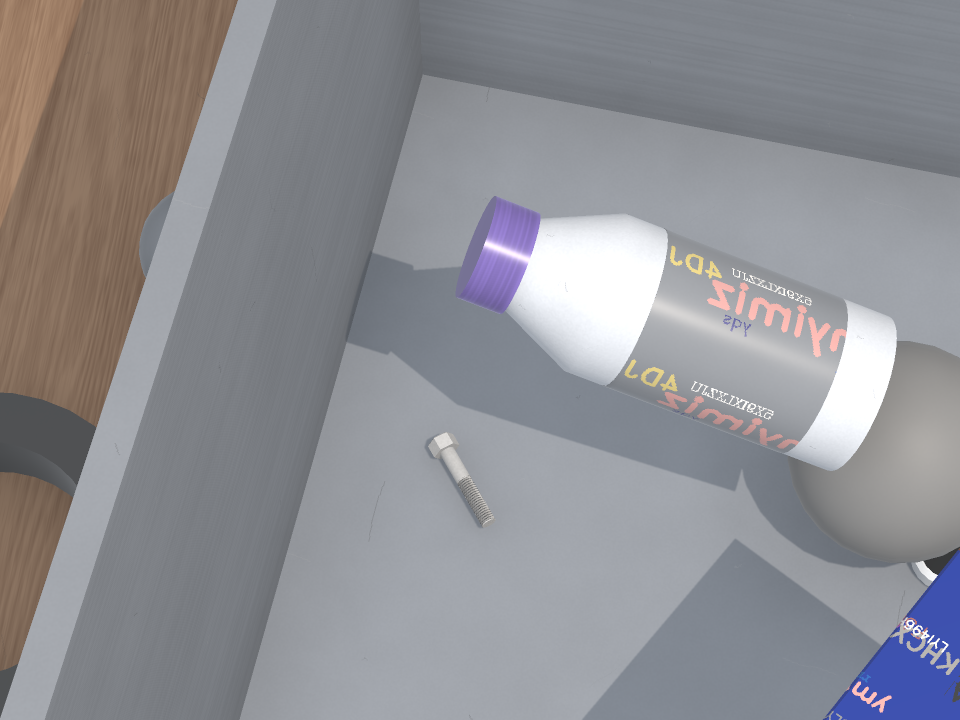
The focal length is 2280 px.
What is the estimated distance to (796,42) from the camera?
72.0cm

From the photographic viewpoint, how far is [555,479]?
72.1 centimetres

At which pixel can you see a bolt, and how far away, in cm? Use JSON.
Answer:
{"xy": [461, 475], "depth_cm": 71.5}

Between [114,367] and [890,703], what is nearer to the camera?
[890,703]

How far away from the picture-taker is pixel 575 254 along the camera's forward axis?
0.61m

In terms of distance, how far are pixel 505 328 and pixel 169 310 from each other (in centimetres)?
25.2

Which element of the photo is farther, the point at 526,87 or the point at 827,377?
the point at 526,87

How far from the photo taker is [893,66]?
0.72 m

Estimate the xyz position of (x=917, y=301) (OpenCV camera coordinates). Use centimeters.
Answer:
(14.3, -1.9, 74.8)

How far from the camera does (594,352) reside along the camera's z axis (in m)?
0.62

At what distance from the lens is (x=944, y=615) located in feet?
1.70

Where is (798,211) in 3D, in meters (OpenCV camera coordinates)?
(0.107, -0.050, 0.763)

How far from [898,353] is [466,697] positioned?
165 millimetres

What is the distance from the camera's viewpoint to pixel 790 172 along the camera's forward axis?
77.0cm

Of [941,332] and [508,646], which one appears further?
[941,332]

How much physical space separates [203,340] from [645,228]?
144 millimetres

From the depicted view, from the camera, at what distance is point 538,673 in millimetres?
693

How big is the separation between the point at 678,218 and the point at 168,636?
0.27 meters
